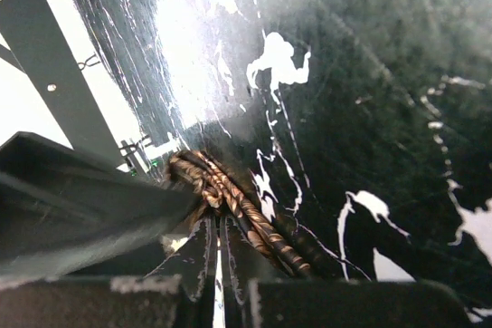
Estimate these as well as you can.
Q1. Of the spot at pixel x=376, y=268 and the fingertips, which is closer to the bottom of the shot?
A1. The spot at pixel x=376, y=268

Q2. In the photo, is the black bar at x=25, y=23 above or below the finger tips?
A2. Above

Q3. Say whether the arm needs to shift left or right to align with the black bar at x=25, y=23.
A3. left

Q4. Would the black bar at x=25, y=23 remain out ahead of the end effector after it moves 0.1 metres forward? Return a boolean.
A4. True

